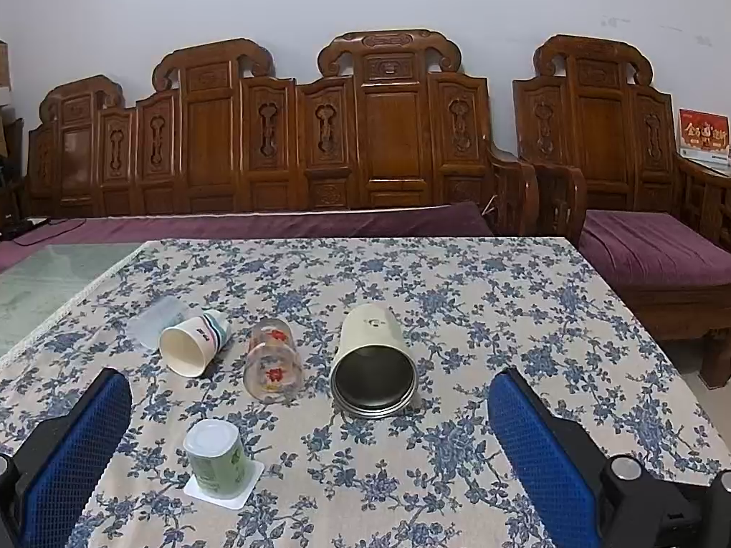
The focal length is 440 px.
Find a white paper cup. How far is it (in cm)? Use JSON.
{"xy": [190, 342], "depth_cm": 52.3}
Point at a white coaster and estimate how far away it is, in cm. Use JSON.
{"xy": [194, 491], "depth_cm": 36.4}
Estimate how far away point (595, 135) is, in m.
1.348
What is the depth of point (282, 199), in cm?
164.5
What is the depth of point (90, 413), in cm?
8.8
